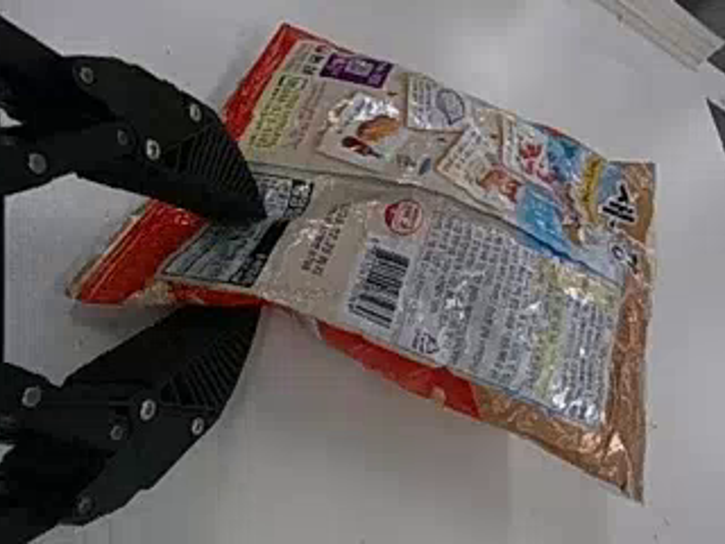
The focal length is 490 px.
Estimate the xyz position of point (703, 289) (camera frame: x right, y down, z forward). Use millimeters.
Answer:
(287, 14, 384)

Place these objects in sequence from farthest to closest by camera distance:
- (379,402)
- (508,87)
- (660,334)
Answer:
(508,87) > (660,334) > (379,402)

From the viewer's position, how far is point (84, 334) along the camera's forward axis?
0.632 feet

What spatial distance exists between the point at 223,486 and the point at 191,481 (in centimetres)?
1.1

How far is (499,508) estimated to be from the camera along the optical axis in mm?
218

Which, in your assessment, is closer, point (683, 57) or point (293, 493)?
point (293, 493)

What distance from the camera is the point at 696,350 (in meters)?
0.34

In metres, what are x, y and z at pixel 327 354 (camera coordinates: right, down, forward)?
(-0.015, 0.037, 0.224)

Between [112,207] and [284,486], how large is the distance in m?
0.14

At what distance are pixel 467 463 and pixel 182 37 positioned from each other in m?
0.27

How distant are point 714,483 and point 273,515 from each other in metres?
0.27

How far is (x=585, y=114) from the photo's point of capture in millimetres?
440

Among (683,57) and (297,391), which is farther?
(683,57)

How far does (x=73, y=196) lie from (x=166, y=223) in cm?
4.1

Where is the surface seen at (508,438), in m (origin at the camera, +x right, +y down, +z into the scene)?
(0.073, 0.083, 0.238)

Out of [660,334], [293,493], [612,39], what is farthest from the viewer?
[612,39]

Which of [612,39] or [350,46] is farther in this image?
[612,39]

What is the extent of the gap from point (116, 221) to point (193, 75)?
9.7cm

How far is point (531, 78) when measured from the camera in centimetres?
42.5

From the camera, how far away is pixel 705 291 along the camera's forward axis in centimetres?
38.4

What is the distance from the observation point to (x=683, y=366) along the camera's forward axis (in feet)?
1.06

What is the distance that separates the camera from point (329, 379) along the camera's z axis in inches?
8.59

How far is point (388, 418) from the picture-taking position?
0.22 meters
